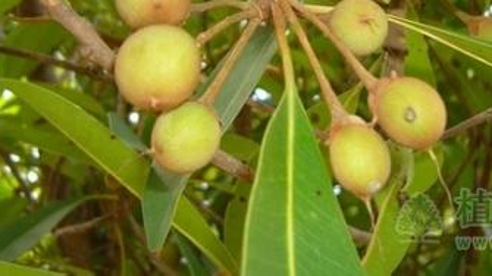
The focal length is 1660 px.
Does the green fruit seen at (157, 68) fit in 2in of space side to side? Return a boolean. true
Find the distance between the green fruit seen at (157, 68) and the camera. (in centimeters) That's 47.1cm.
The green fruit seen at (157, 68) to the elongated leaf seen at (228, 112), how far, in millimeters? 64mm
